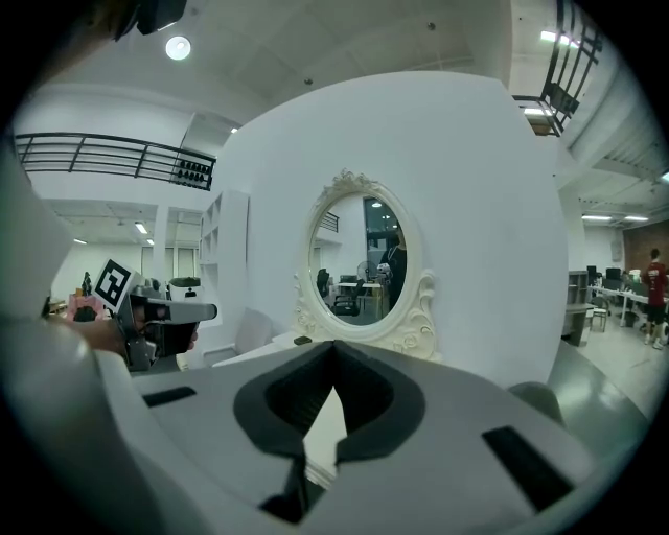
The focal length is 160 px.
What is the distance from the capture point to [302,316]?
759 mm

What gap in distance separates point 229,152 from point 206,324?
8.601 ft

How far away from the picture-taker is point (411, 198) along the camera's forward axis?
50.8 centimetres

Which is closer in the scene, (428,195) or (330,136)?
(428,195)

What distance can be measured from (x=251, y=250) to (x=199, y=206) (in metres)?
2.570

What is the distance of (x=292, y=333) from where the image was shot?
0.770m

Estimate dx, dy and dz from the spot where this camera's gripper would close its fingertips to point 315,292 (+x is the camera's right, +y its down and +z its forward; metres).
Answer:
(-0.083, 0.076, 0.642)

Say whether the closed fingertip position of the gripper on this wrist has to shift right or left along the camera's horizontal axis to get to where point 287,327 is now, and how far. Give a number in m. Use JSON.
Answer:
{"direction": "left", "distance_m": 0.266}

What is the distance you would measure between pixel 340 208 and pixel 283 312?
68.2 centimetres

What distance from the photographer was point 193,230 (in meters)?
3.704

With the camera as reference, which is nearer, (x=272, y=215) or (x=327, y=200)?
(x=327, y=200)

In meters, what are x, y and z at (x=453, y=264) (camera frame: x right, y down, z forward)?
(0.385, -0.001, 0.438)

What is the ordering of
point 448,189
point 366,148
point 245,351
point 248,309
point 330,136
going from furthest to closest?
point 248,309, point 245,351, point 330,136, point 366,148, point 448,189

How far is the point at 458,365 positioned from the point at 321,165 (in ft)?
3.498

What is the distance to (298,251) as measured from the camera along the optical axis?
0.782 m

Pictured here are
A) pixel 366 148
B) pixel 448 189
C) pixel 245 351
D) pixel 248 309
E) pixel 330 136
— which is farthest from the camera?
pixel 248 309

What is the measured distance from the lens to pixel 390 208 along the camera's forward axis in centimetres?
53.9

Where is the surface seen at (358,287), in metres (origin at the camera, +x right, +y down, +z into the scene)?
(0.100, 0.093, 0.642)

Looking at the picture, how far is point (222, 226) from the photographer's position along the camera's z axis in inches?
44.90

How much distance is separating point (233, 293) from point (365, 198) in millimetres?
1248

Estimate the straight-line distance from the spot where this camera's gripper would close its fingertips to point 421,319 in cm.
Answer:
49.0

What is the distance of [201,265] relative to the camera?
1.624 m

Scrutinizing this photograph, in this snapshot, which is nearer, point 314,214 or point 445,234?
point 445,234

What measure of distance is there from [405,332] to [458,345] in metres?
0.192

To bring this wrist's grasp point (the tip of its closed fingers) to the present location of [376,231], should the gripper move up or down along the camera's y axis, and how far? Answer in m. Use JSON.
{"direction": "up", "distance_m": 0.185}

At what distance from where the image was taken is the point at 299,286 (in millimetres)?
774

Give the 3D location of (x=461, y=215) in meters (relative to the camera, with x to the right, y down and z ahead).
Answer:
(0.417, -0.162, 0.419)
